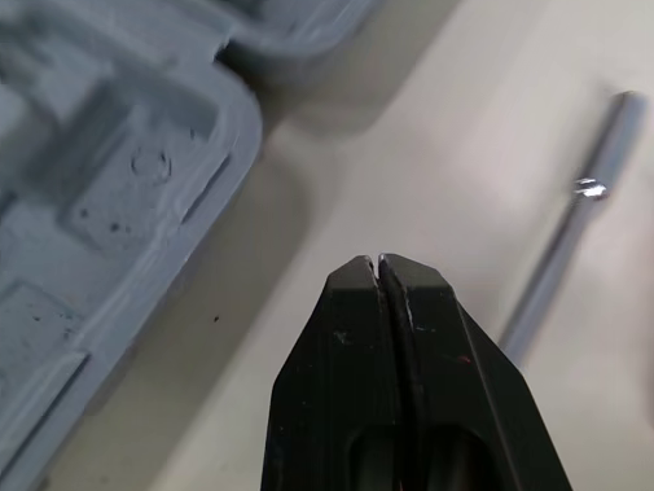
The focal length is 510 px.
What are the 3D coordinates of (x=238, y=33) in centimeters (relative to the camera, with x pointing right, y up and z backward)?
(-1.9, 4.6, -10.9)

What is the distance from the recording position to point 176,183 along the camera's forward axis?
9.8 cm

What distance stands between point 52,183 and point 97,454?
0.174 ft

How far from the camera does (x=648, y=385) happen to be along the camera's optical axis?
11.4 cm

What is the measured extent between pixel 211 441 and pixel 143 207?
0.161 feet

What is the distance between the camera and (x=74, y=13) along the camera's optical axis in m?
0.102

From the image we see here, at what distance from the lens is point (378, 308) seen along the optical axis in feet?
0.251

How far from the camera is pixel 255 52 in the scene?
0.112 m

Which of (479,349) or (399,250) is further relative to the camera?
(399,250)

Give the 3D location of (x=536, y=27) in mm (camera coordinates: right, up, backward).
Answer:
(58, 60, -136)

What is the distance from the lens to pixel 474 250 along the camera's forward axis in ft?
0.388

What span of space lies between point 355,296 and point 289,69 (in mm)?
63

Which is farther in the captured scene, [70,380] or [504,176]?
[504,176]

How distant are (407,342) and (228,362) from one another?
0.162 ft

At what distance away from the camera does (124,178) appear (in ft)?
0.344

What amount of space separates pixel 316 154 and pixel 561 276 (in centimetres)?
6.3

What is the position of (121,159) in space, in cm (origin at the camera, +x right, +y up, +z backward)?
(-4.3, 1.8, -10.5)

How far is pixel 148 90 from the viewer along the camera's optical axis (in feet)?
0.350

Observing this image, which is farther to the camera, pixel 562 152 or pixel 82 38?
pixel 562 152

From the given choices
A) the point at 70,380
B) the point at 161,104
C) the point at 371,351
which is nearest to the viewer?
the point at 371,351

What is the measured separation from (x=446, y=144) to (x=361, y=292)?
57mm

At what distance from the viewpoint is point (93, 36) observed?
0.103m

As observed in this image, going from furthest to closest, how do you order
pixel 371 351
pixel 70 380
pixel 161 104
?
pixel 161 104, pixel 70 380, pixel 371 351
